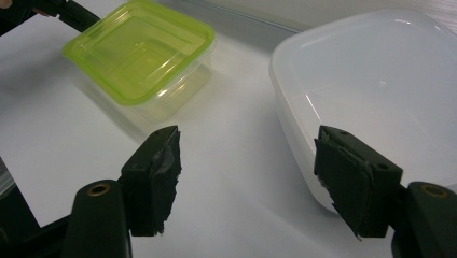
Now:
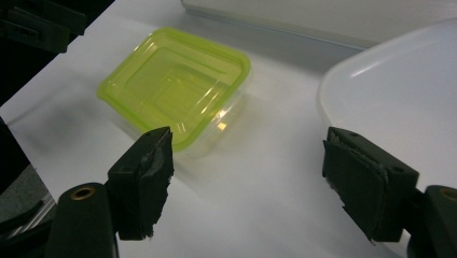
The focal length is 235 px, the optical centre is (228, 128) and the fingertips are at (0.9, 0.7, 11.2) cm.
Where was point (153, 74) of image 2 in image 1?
[123, 40]
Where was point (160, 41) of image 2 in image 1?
[134, 10]
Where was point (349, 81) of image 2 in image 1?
[298, 52]
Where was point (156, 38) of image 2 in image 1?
[131, 7]
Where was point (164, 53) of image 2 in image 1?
[136, 21]
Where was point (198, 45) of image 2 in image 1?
[170, 17]
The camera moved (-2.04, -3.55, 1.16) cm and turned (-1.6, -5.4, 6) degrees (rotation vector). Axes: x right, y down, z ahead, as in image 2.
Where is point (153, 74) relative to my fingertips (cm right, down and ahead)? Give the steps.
In image 1: (123, 40)
Lens distortion: small
Without the rotation = (123, 40) rotated by (1.6, 5.4, -6) degrees = (139, 46)
Disparity in y = 46 - 74 = -28 px
Pixels from centre = 46 - 128 = -82 px
Depth = (focal length * move down - pixels from centre * move ahead) / disparity = (235 * (-3.55) - (-82) * 1.16) / (-28) = (-834.25 - (-95.12)) / (-28) = -739.13 / (-28) = 26.4 cm
Right of the camera = (x - centre x) * depth / focal length = (153 - 228) * 26.4 / 235 = -8.4 cm
Down from the camera = (y - centre y) * depth / focal length = (74 - 128) * 26.4 / 235 = -6.1 cm
From the fingertips = (right, down, depth) - fingertips = (-8.4, -6.1, 26.4) - (0.9, 0.7, 11.2) = (-9.3, -6.8, 15.2) cm
Between the fingers? no
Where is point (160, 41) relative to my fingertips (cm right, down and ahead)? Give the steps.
In image 1: (134, 10)
Lens distortion: small
Without the rotation = (134, 10) rotated by (1.6, 5.4, -6) degrees = (146, 15)
Disparity in y = 15 - 41 = -26 px
Pixels from centre = 15 - 128 = -113 px
Depth = (focal length * move down - pixels from centre * move ahead) / disparity = (235 * (-3.55) - (-113) * 1.16) / (-26) = (-834.25 - (-131.08)) / (-26) = -703.17 / (-26) = 27.0 cm
Right of the camera = (x - centre x) * depth / focal length = (160 - 228) * 27.0 / 235 = -7.8 cm
Down from the camera = (y - centre y) * depth / focal length = (41 - 128) * 27.0 / 235 = -10.0 cm
From the fingertips = (right, down, depth) - fingertips = (-7.8, -10.0, 27.0) - (0.9, 0.7, 11.2) = (-8.7, -10.7, 15.8) cm
Between the fingers? no
